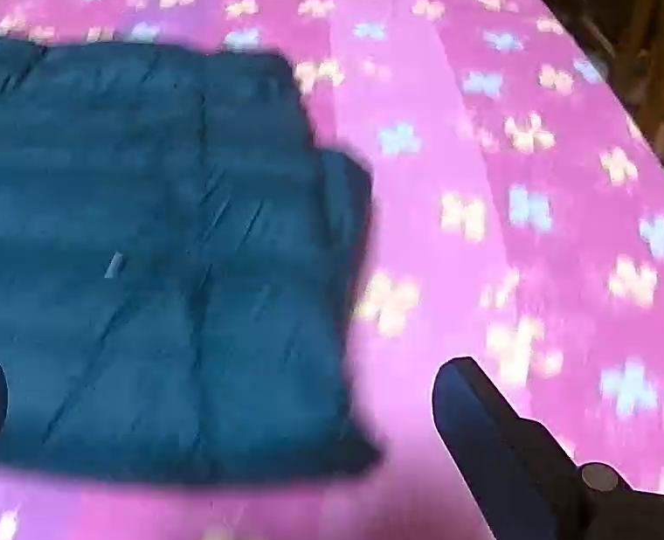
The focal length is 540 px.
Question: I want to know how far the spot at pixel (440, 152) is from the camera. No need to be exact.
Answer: 42 centimetres

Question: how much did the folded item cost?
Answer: Can't tell from a photo.

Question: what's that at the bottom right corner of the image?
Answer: It's a dark gripper finger with a small round grey fastener on it.

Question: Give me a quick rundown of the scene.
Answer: A folded dark teal, quilted-looking piece of fabric, probably a puffer jacket, lies on a pink cloth with yellow and light blue flower shapes. A dark gripper finger reaches in from the lower right, with a sliver of another dark part at the left edge. The image is a bit blurry, and the top right corner shows a dark brownish background.

